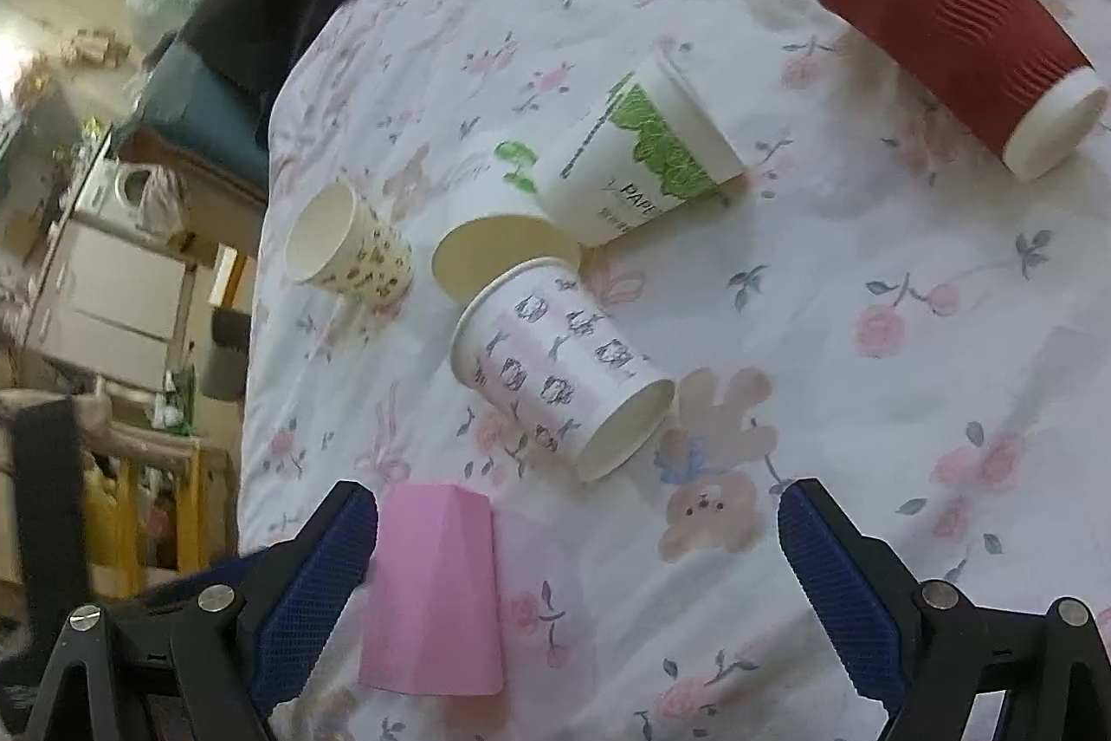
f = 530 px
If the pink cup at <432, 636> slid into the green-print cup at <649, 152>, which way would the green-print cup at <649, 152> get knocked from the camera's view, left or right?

right

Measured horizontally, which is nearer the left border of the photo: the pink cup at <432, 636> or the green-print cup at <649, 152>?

the pink cup

